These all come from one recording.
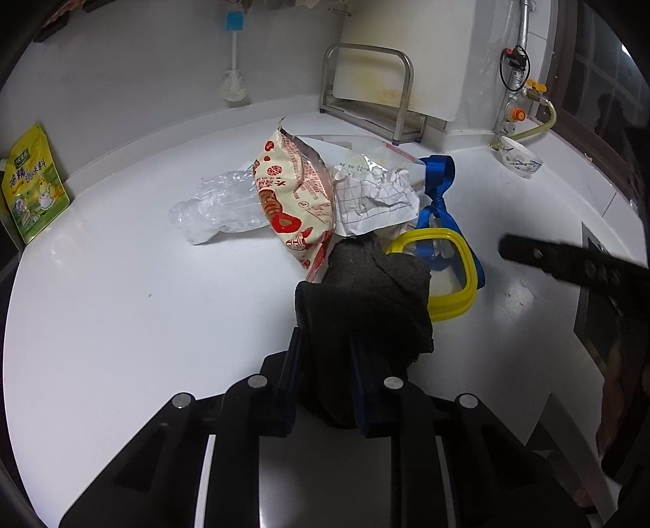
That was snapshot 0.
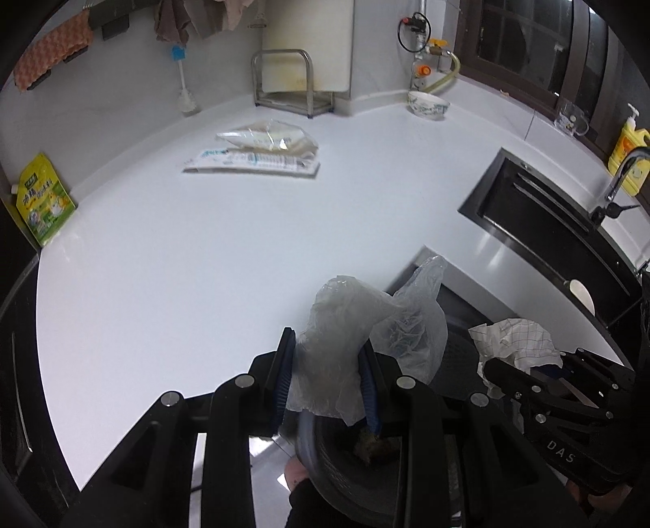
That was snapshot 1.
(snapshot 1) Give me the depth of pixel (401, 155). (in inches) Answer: Approximately 15 inches.
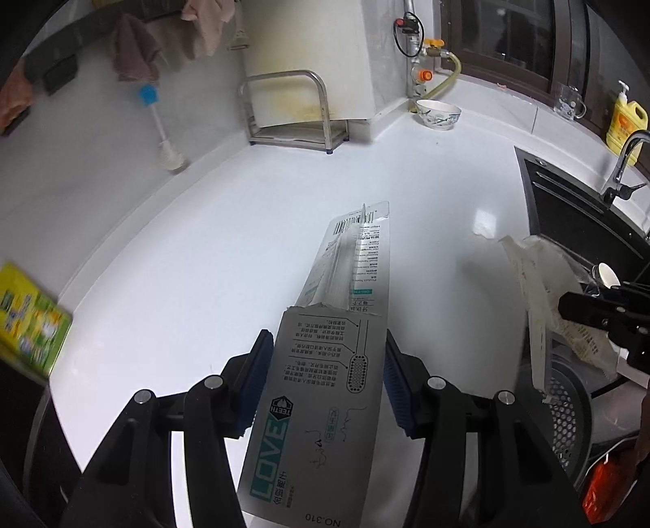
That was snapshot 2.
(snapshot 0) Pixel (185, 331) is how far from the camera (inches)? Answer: Approximately 6 inches.
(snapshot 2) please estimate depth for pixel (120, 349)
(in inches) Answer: Approximately 9 inches.
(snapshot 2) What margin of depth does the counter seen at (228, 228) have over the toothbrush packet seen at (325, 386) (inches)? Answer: Approximately 9 inches.
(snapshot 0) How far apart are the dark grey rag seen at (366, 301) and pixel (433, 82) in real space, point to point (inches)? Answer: Approximately 14 inches.
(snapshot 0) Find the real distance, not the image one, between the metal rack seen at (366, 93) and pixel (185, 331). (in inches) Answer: Approximately 18 inches.
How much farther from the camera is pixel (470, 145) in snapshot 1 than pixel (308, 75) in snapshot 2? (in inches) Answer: 5 inches.
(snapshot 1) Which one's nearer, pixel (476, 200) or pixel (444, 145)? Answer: Pixel (476, 200).
